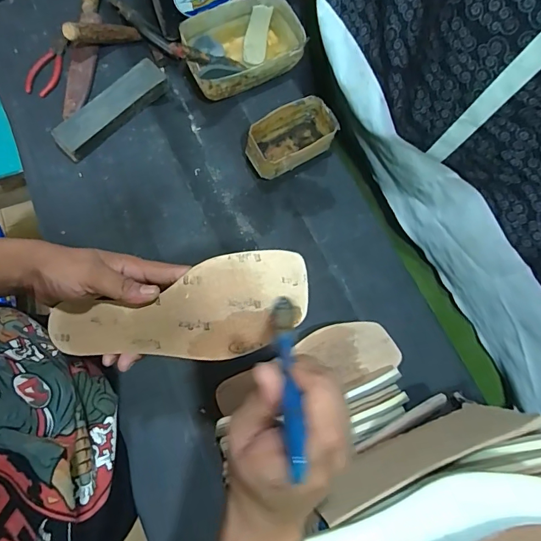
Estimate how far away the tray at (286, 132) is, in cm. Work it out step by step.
Edge pixels: (248, 161), (332, 112)
Actual size ~ 14.6 cm
Apparent size = sqrt((332 - 248)**2 + (161 - 112)**2) = 97 px
Focal length ~ 410 px
Depth = focal length * actual size / apparent size = 410 * 14.6 / 97 = 61.7 cm
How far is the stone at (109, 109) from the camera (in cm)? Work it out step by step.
Edge pixels: (60, 149), (162, 69)
Actual size ~ 20.4 cm
Apparent size = sqrt((162 - 60)**2 + (149 - 69)**2) = 130 px
Depth = focal length * actual size / apparent size = 410 * 20.4 / 130 = 64.3 cm
